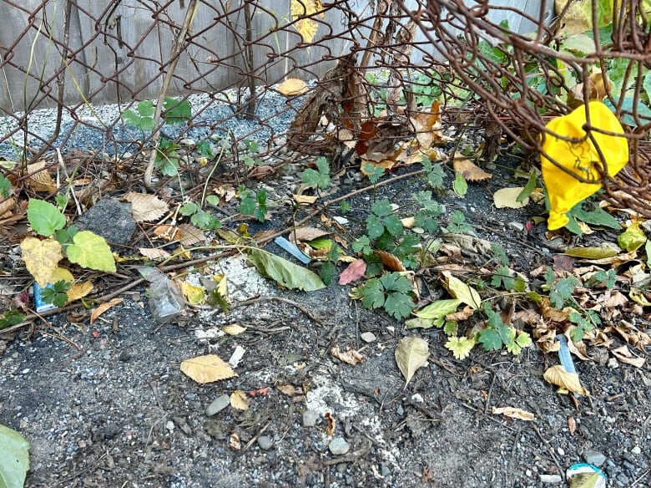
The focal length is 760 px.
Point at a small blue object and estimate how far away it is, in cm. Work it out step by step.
Pixel: (586, 471)
Edges: (567, 470), (605, 478)
Apparent span = √((605 − 567)² + (478 − 470)²) = 39 px
Physical span ≈ 3.5 cm
Depth = focal length × physical span / apparent span = 760 × 3.5 / 39 = 68.2 cm
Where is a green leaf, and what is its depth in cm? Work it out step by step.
Pixel: (285, 271)
Edges: (248, 254), (323, 287)
Apparent span = √((323 − 248)² + (287 − 254)²) = 82 px
Physical span ≈ 9.1 cm
Depth = focal length × physical span / apparent span = 760 × 9.1 / 82 = 84.3 cm
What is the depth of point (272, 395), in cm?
72.1
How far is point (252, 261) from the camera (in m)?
0.87
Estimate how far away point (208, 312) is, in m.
0.80
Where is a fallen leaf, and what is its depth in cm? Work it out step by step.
Pixel: (207, 368)
Edges: (181, 366), (236, 373)
Apparent span = √((236 − 181)² + (373 − 366)²) = 55 px
Physical span ≈ 5.3 cm
Depth = focal length × physical span / apparent span = 760 × 5.3 / 55 = 73.2 cm
